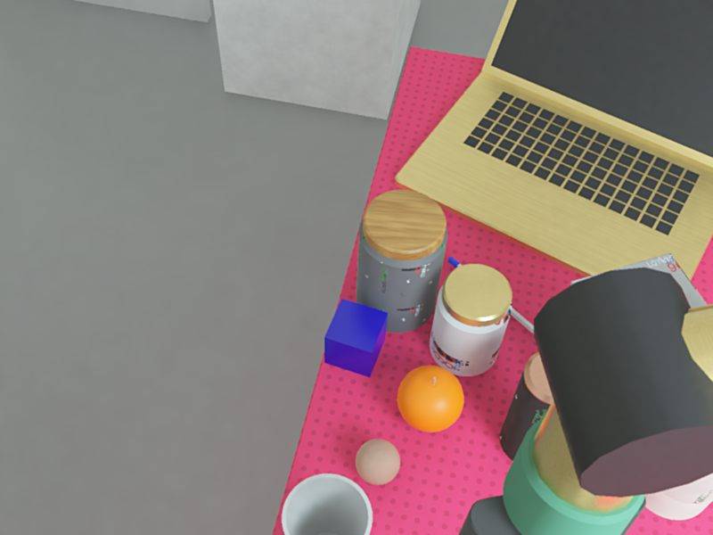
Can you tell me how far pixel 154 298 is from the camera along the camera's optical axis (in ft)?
5.597

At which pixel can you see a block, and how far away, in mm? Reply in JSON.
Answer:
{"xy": [355, 337], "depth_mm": 825}

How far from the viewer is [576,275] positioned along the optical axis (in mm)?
939

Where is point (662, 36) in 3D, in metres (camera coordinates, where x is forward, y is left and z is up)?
(1.017, -0.367, 0.277)

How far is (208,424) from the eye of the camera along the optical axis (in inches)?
60.81

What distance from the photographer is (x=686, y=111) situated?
1024mm

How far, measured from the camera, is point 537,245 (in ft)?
3.107

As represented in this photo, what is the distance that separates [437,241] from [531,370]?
15.1 centimetres

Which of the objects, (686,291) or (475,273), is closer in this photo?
(686,291)

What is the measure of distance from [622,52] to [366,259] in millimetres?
469

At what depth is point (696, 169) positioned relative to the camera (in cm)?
102.3

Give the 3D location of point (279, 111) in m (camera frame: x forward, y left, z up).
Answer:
(2.037, 0.185, 0.376)

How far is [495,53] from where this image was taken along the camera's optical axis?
1.106m

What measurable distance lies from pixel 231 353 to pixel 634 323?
1.306 meters

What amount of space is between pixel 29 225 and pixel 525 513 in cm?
157.6

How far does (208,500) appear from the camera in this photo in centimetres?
146.0

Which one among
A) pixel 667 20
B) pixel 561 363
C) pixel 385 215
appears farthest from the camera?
pixel 667 20

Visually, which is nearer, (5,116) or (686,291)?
(686,291)

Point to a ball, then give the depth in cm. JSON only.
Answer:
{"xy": [377, 462], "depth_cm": 76.0}
